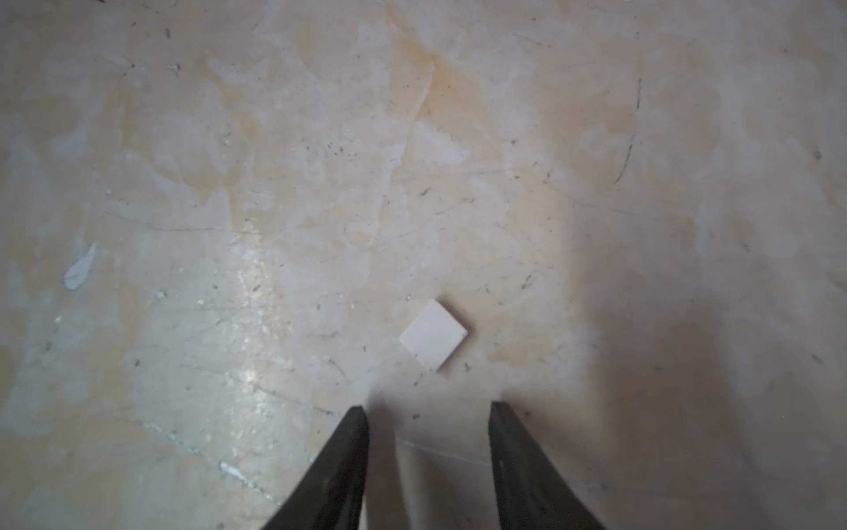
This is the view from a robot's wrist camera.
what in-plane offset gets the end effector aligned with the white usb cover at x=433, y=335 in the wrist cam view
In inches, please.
0.1 inches right, 0.8 inches up
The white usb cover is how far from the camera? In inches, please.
4.1 inches
